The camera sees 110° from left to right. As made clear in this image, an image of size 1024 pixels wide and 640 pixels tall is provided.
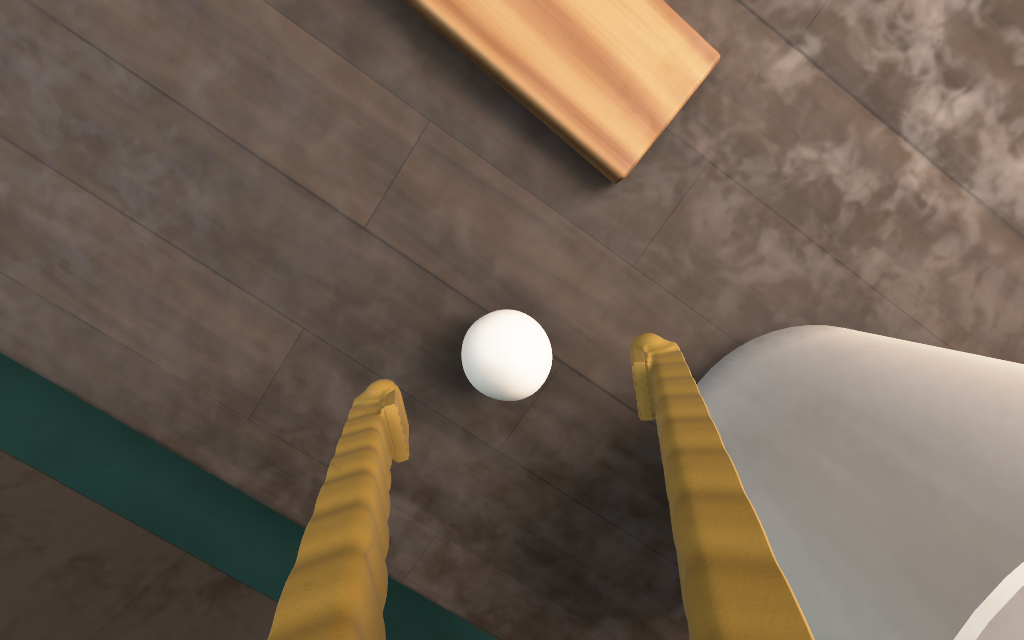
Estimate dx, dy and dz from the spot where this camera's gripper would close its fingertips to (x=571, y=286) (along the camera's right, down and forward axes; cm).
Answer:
(6.1, -7.8, 16.7)

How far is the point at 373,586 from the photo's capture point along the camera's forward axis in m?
0.093

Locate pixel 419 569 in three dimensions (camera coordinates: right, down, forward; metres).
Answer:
(-0.115, 0.310, 0.452)

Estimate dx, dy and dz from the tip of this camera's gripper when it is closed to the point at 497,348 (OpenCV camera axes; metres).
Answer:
(-0.016, -0.017, 0.090)

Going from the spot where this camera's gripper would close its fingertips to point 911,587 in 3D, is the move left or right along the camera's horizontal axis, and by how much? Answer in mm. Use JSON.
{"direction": "right", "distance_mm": 196}

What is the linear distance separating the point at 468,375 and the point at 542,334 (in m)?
0.080

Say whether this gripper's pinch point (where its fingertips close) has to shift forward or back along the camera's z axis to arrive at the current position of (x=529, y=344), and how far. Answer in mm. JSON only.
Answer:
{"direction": "forward", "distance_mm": 98}

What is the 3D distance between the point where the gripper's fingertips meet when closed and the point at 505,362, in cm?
8.9

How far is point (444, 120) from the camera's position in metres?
0.370

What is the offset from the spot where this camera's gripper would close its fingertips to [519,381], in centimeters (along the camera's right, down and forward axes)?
(0.3, 1.3, 9.3)

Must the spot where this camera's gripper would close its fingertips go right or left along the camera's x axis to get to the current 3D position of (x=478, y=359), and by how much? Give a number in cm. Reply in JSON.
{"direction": "left", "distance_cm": 3.3}

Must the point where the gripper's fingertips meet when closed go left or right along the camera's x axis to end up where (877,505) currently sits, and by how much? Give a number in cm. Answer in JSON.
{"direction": "right", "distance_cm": 20.7}

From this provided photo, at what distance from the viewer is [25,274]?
39.3 cm

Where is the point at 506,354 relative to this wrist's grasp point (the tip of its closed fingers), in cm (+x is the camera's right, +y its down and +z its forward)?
(-0.8, -1.2, 8.9)

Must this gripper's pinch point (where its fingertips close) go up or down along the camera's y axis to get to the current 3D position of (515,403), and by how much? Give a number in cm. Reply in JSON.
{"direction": "down", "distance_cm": 5.4}

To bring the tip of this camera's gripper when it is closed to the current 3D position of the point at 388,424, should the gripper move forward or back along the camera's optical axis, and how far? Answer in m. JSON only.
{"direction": "back", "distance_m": 0.040}

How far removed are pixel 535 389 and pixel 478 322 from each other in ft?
0.272

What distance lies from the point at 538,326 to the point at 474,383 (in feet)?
0.266

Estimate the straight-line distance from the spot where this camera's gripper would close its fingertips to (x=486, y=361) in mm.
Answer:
95

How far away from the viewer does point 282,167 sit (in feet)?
1.235
